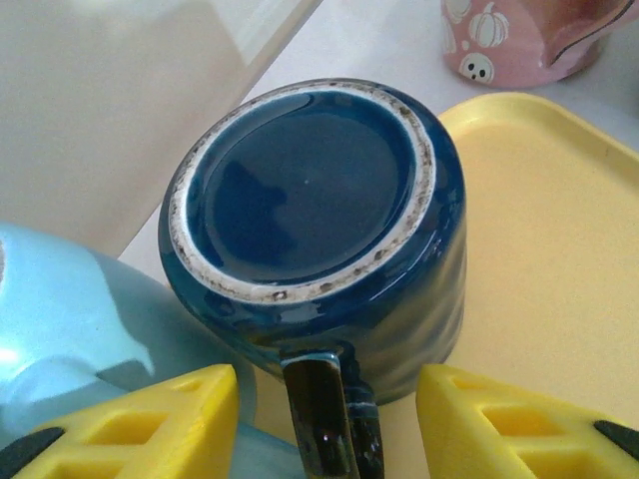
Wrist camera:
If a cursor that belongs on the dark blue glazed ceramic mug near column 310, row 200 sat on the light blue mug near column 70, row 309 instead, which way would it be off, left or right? Left.
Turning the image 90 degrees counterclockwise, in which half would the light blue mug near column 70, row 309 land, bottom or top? Bottom.
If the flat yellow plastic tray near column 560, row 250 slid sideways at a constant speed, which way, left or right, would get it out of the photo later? Left.
